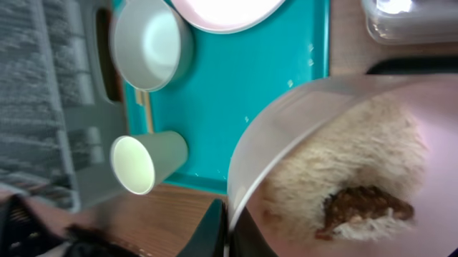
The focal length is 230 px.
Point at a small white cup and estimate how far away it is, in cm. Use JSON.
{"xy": [148, 155], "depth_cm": 28.0}
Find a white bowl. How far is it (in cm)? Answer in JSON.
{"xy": [152, 38], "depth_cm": 34.3}
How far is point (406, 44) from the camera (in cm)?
21.3
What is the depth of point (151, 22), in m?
0.331
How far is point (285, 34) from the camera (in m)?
0.259
